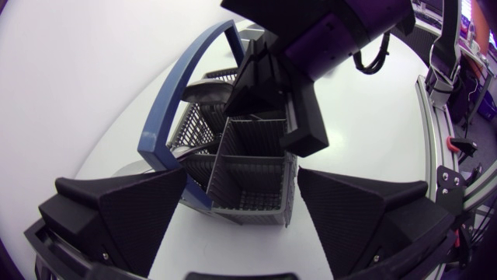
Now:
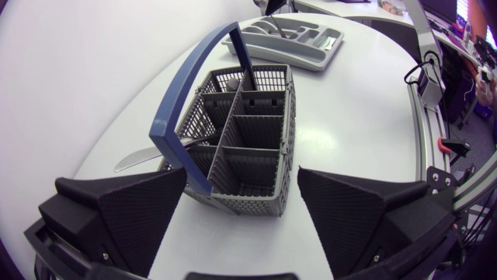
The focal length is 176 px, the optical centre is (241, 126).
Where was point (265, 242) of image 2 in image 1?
[270, 250]
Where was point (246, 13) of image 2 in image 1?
hidden
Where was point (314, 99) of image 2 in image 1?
[322, 98]
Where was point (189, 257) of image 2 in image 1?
[189, 265]
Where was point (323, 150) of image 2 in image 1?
[332, 152]
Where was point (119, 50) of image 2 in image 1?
[120, 49]
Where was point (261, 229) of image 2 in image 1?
[266, 236]
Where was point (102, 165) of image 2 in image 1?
[101, 166]
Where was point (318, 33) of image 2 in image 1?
hidden
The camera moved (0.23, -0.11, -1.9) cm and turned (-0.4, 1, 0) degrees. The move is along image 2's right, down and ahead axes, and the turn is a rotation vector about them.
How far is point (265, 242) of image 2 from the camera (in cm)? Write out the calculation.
Match in image 1: (270, 250)
Lens distortion: too large to triangulate
Depth ≈ 22.0 cm
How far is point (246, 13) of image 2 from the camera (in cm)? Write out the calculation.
Match in image 1: hidden, so can't triangulate
Depth ≈ 105.5 cm
